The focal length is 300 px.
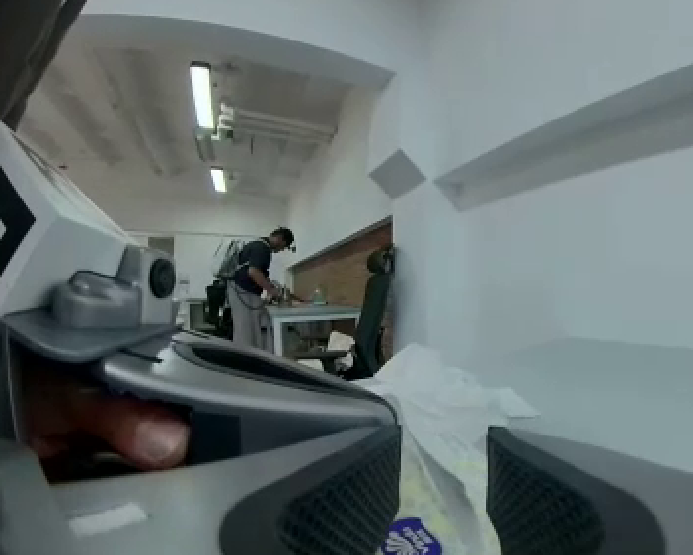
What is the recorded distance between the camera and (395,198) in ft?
5.499

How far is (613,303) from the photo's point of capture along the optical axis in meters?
0.637

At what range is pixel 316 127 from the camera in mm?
3301

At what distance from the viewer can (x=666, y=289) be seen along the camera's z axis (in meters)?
0.480

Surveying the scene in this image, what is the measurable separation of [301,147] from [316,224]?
4.036 feet

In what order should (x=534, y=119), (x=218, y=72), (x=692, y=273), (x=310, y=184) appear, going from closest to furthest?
(x=692, y=273), (x=534, y=119), (x=218, y=72), (x=310, y=184)

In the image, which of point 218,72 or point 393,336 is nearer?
point 393,336

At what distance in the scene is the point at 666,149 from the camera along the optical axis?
0.461m

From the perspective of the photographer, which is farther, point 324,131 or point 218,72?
point 324,131

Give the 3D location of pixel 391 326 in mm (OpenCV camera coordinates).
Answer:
(254, 287, 1716)

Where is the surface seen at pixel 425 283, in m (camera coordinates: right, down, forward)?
(0.364, 0.027, 1.366)

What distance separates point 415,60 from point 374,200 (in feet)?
3.256

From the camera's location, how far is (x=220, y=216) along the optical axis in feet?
18.399

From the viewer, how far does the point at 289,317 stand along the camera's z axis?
2.413 m

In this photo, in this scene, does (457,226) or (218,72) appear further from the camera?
(218,72)

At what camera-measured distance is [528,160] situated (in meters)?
0.956

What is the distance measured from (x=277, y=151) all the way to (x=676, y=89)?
4574 millimetres

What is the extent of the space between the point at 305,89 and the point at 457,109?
90.27 inches

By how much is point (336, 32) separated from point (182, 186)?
4.982 meters

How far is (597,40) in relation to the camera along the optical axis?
520mm

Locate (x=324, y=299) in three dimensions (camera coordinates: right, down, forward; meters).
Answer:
(-0.287, 0.281, 4.009)

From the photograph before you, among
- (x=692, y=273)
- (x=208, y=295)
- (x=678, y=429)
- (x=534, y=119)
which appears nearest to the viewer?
(x=678, y=429)

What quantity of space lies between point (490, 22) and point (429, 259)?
110.9cm
